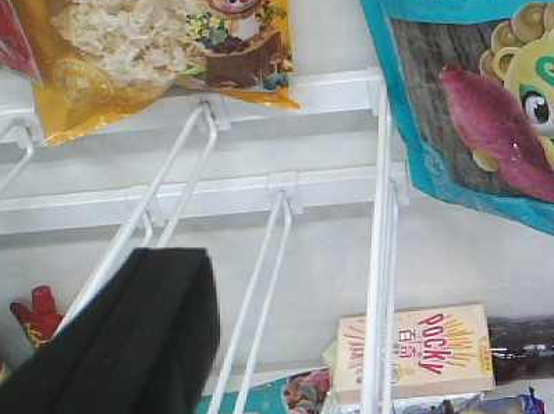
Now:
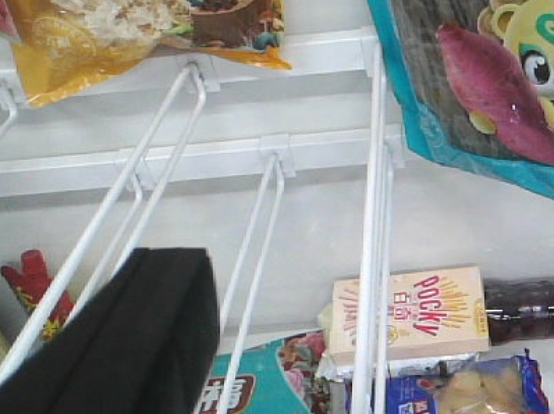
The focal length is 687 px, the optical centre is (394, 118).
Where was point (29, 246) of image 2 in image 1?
[40, 282]
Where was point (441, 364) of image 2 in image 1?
[446, 403]
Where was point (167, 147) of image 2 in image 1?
[179, 185]
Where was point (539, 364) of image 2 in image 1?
[544, 404]
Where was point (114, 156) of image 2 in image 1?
[126, 193]
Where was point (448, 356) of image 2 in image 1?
[453, 395]
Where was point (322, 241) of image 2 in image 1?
[328, 277]
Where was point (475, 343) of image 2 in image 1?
[479, 382]
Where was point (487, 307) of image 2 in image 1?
[492, 346]
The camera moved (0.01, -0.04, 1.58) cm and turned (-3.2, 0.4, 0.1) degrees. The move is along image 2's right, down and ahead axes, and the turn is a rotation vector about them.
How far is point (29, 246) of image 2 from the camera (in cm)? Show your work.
Match in image 1: (40, 282)
Lens distortion: small
Corrected for the turn = (40, 282) rotated by (3.2, -0.4, -0.1) degrees = (38, 243)
Disparity in x = 38 - 29 = 9 px, too small to triangulate
Depth ≈ 67.9 cm
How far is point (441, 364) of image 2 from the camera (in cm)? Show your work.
Match in image 1: (446, 403)
Lens distortion: small
Corrected for the turn = (446, 403) rotated by (3.2, -0.4, -0.1) degrees = (441, 359)
Disparity in y = 359 - 364 = -5 px, too small to triangulate
Depth ≈ 66.1 cm
